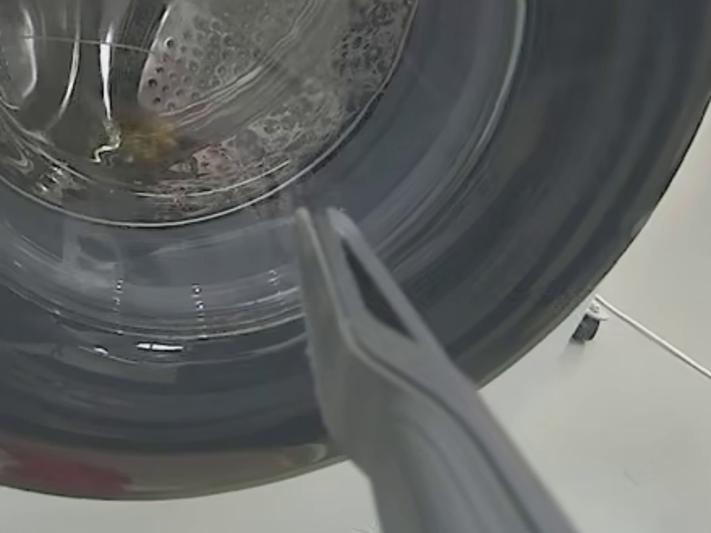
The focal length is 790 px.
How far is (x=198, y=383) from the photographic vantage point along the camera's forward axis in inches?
17.07

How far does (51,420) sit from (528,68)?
0.301 m

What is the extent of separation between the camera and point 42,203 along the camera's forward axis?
38.6 centimetres

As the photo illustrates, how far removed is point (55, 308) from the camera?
391 mm

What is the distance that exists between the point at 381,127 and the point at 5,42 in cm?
20.8

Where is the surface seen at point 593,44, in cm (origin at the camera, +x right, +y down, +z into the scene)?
(11.0, -10.6, 40.9)

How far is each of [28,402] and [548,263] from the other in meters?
0.294

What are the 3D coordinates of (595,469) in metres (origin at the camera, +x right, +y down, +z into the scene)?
(0.290, 0.253, 1.127)

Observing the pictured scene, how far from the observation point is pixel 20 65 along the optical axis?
0.345m

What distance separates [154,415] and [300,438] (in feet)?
0.286

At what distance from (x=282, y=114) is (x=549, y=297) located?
18.6 cm

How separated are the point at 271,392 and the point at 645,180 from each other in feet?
0.749

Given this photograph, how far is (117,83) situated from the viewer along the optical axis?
0.378 m

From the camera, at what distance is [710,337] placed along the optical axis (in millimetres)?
1617

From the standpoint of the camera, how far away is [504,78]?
424 millimetres

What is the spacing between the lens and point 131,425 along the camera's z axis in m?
0.420

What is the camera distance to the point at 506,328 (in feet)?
1.622

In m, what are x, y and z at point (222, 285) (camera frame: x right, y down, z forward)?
(-0.074, 0.012, 0.445)
